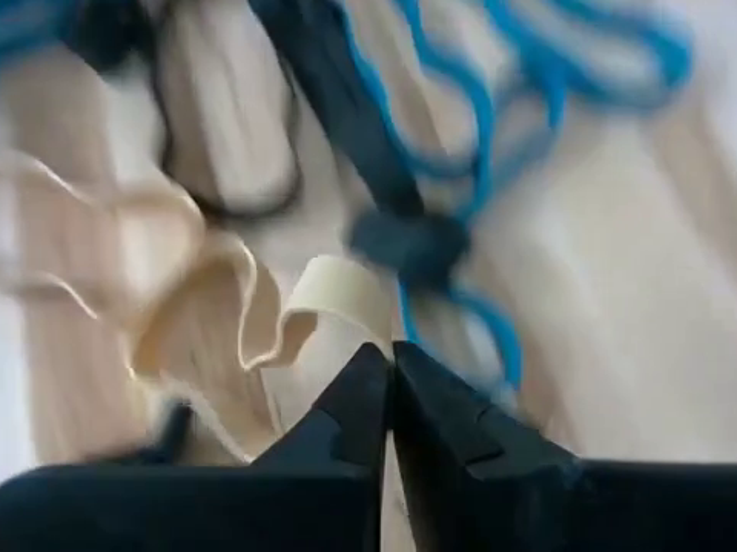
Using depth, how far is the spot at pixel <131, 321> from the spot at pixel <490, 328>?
0.138 m
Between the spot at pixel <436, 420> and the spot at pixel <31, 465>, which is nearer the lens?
the spot at pixel <436, 420>
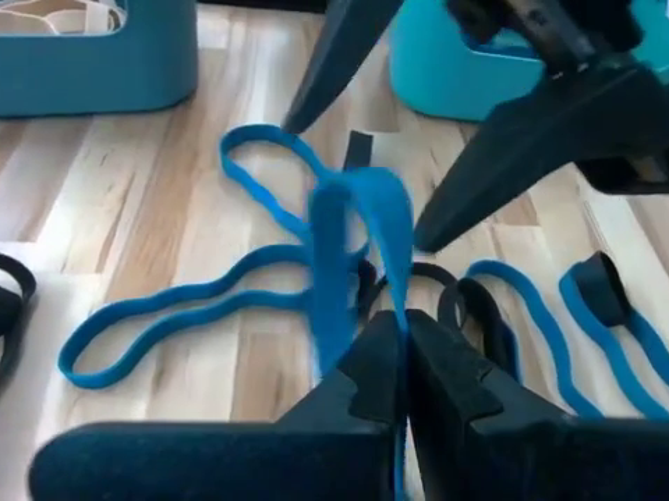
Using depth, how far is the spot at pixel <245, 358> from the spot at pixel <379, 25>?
0.201 m
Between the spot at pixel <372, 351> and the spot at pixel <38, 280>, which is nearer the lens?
the spot at pixel <372, 351>
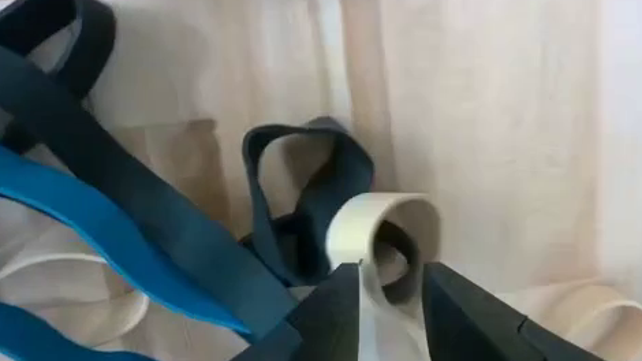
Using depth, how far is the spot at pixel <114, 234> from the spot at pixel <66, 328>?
0.054 m
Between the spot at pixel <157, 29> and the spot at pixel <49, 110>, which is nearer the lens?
the spot at pixel <49, 110>
